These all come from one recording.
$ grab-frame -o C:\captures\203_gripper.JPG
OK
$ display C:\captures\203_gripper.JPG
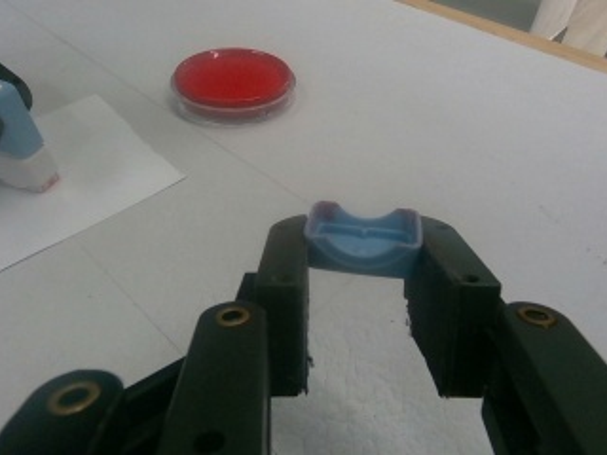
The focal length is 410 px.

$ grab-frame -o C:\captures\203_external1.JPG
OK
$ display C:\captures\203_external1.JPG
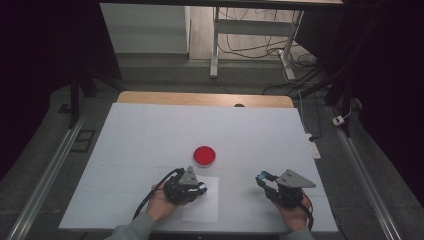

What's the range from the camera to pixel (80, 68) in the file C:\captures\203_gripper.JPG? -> It's 29.7cm away.
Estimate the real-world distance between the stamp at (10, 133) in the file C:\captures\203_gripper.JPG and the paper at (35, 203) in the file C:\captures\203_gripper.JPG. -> Just about 3.5cm.
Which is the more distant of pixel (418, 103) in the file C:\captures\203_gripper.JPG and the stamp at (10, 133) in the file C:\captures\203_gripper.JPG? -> Pixel (418, 103) in the file C:\captures\203_gripper.JPG is further away.
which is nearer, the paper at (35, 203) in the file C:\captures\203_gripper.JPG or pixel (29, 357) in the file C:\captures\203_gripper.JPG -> Pixel (29, 357) in the file C:\captures\203_gripper.JPG is the nearer one.
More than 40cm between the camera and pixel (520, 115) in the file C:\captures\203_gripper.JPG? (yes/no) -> no
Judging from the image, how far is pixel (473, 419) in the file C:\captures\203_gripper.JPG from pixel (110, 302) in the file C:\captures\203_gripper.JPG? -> About 14.1cm.
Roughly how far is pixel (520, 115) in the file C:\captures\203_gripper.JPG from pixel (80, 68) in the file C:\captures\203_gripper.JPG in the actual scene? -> Estimated: 31.1cm.
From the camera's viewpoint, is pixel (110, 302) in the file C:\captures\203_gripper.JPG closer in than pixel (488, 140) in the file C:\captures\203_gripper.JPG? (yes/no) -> yes
